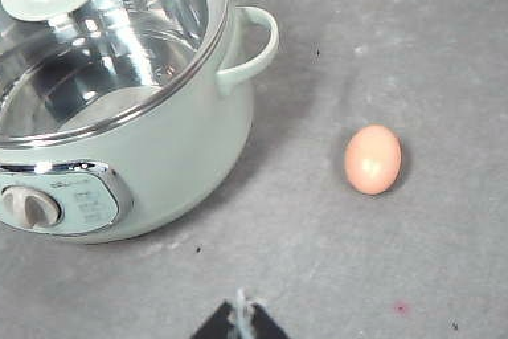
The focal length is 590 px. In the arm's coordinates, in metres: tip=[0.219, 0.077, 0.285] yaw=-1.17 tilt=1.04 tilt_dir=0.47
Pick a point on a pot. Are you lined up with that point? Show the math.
Pot: pixel (82, 82)
Where the gripper would land, going straight down: below the picture
Error right in the picture ≈ -0.173 m
Error up in the picture ≈ 0.351 m
Picture right, in the arm's axes = (cos(yaw), sin(yaw)) = (cos(-1.17), sin(-1.17)) = (0.390, -0.921)
Picture up, in the arm's axes = (-sin(yaw), cos(yaw)) = (0.921, 0.390)
Move = error right × picture right + error up × picture up = -0.173 × (0.390, -0.921) + 0.351 × (0.921, 0.390) = (0.256, 0.296) m
Target = tip + move = (0.219, 0.077) + (0.256, 0.296) = (0.475, 0.373) m
Distance to move = √(0.256² + 0.296²) = 0.391 m
Lined up (within 0.02 m)? 0.391 ≥ 0.02, so no
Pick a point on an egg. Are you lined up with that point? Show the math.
Egg: pixel (373, 159)
Where the gripper would land, going straight down: below the picture
Error right in the picture ≈ 0.071 m
Error up in the picture ≈ 0.240 m
Picture right, in the arm's axes = (cos(yaw), sin(yaw)) = (cos(-1.17), sin(-1.17)) = (0.390, -0.921)
Picture up, in the arm's axes = (-sin(yaw), cos(yaw)) = (0.921, 0.390)
Move = error right × picture right + error up × picture up = 0.071 × (0.390, -0.921) + 0.240 × (0.921, 0.390) = (0.249, 0.028) m
Target = tip + move = (0.219, 0.077) + (0.249, 0.028) = (0.468, 0.105) m
Distance to move = √(0.249² + 0.028²) = 0.251 m
Lined up (within 0.02 m)? 0.251 ≥ 0.02, so no
